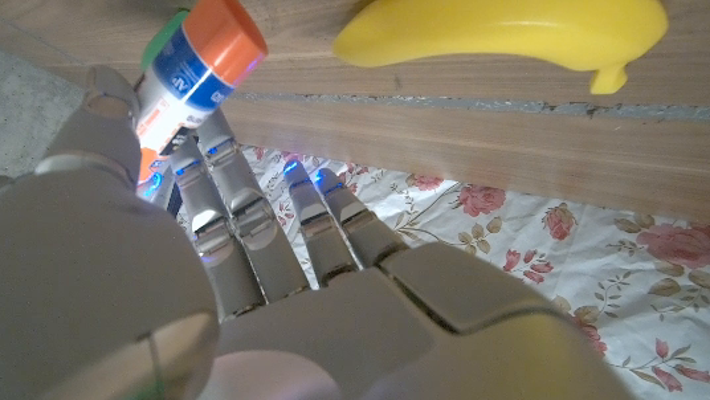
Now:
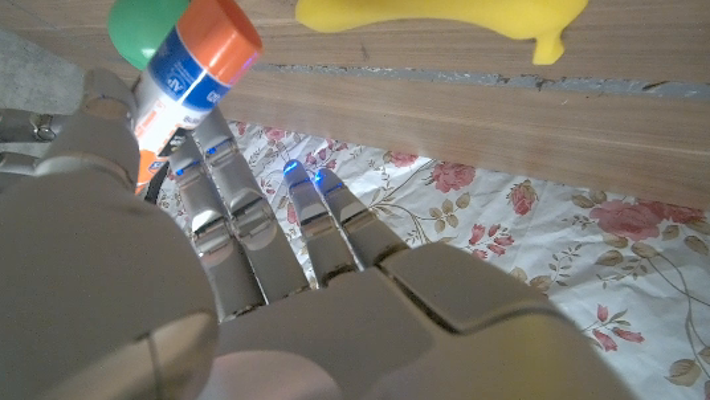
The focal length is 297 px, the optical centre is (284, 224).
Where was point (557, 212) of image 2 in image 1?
[599, 237]
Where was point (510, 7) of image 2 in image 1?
[579, 40]
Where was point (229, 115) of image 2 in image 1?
[247, 140]
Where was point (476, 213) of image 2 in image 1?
[509, 238]
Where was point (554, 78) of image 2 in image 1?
[608, 105]
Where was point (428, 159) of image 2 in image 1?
[454, 182]
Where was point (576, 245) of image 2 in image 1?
[625, 273]
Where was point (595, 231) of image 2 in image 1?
[645, 257]
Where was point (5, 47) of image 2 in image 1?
[35, 82]
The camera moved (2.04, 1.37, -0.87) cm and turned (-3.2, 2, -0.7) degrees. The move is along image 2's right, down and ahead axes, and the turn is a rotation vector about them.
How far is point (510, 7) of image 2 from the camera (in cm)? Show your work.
In image 1: (579, 40)
Lens distortion: small, but non-square pixels can throw off triangulation
Estimated depth ≈ 14.3 cm
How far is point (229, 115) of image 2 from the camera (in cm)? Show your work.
In image 1: (247, 140)
Lens distortion: small, but non-square pixels can throw off triangulation
Estimated depth ≈ 69.3 cm
